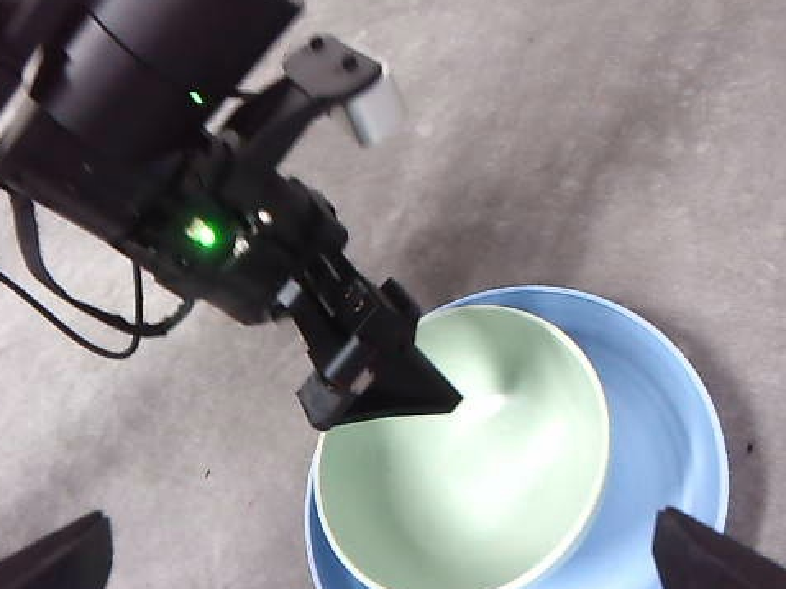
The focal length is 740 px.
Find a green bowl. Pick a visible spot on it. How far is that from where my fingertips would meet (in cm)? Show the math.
Where the fingertips would meet: pixel (388, 533), depth ≈ 12.3 cm
Green bowl: pixel (452, 509), depth ≈ 36.3 cm
Forward = object depth - fingertip depth = 36.3 - 12.3 = 24.0 cm
Right of the fingertips ≈ 3.3 cm
Down from the fingertips ≈ 4.6 cm
Straight-line distance = √(forward² + right² + down²) = √(24.0² + 3.3² + 4.6²) = 24.7 cm
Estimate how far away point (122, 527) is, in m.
0.468
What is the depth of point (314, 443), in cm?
42.4
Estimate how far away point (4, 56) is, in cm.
21.8
